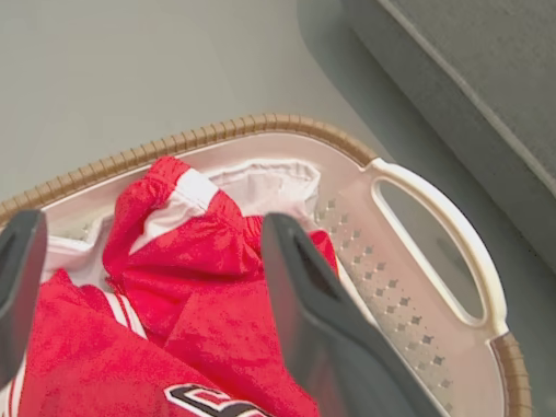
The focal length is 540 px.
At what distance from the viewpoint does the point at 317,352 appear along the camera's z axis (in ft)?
0.272

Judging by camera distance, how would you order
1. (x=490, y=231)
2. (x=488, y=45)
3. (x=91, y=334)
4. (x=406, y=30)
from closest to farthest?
(x=91, y=334)
(x=488, y=45)
(x=406, y=30)
(x=490, y=231)

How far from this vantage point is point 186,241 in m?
0.293

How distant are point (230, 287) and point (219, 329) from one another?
0.029m

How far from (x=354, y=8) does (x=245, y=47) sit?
0.113 meters

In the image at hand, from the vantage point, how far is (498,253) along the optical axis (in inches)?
21.06

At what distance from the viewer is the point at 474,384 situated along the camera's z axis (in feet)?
1.057

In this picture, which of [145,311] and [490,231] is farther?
[490,231]

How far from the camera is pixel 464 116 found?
1.540 ft

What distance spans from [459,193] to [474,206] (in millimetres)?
17

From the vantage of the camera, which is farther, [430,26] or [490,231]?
[490,231]

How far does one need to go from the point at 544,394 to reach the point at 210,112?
0.365 meters

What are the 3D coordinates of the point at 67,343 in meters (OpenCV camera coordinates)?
(-0.108, 0.071, 0.264)

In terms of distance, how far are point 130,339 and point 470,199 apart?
38.3 centimetres

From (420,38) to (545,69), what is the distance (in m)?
0.099

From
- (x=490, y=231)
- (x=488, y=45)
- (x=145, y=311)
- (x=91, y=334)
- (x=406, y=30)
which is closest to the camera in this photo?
(x=91, y=334)

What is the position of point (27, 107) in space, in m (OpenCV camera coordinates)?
(-0.228, -0.095, 0.457)

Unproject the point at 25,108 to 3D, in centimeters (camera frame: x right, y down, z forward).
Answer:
(-23.0, -9.4, 45.6)

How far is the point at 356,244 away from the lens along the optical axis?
14.85 inches

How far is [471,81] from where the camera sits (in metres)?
0.445

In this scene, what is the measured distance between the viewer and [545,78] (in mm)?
398

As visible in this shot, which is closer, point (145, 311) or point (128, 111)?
point (145, 311)

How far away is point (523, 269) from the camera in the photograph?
1.753 ft
